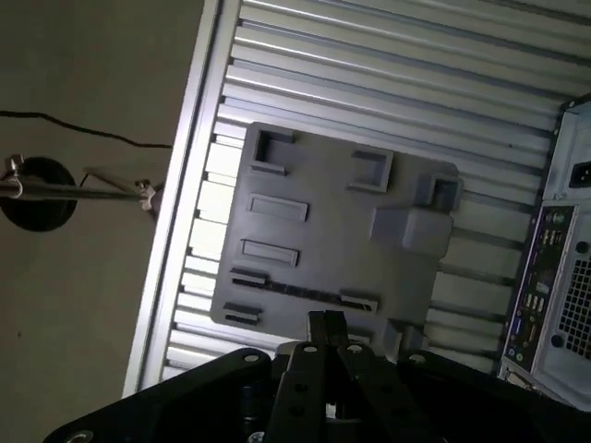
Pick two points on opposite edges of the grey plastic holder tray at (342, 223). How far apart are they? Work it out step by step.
Physical span ≈ 21.4 cm
Edges: (229, 220), (437, 264)
Span in the image = √((437 − 229)² + (264 − 220)²) = 213 px
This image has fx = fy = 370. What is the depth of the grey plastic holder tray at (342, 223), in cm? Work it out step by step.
Depth = focal length × physical span / span in the image = 370 × 21.4 / 213 = 37.2 cm
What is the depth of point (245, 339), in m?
0.38
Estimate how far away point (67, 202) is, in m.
1.10
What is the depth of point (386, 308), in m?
0.37
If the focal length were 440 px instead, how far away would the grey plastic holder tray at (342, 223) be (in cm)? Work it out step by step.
Depth = focal length × physical span / span in the image = 440 × 21.4 / 213 = 44.2 cm
